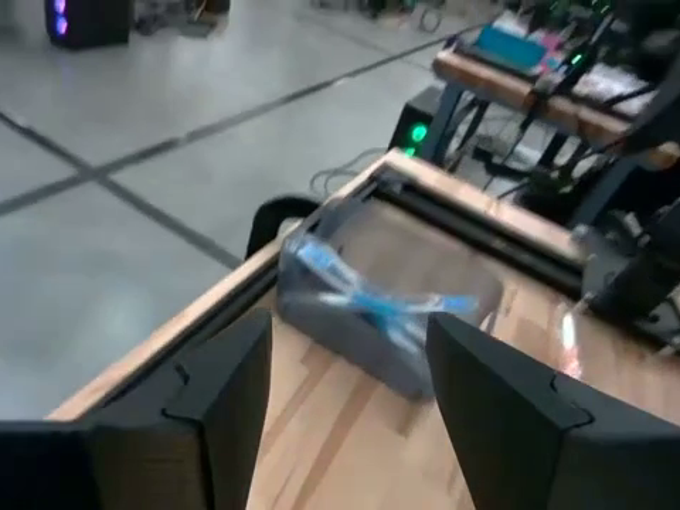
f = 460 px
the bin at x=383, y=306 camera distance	18 inches.
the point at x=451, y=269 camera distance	21 inches.
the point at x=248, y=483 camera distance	3 inches.
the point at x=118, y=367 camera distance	14 inches.
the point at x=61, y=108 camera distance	90 inches.
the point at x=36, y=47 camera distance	108 inches.
